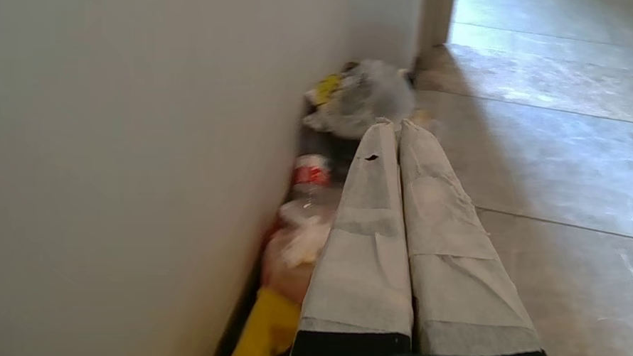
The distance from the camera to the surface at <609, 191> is 93 centimetres.
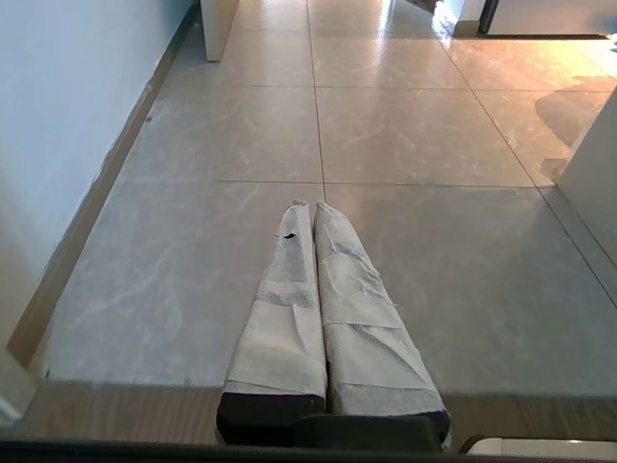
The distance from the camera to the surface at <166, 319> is 85 centimetres.
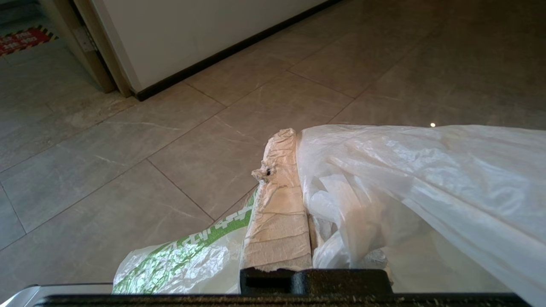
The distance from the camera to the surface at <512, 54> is 150 centimetres.
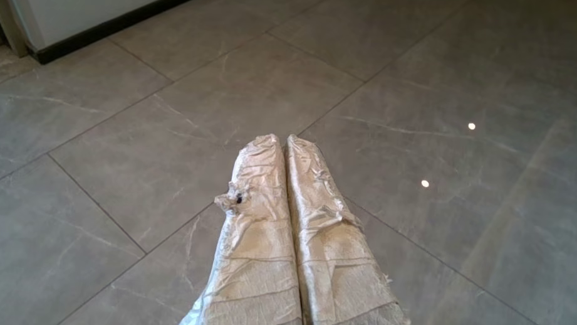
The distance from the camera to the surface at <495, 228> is 94 centimetres.
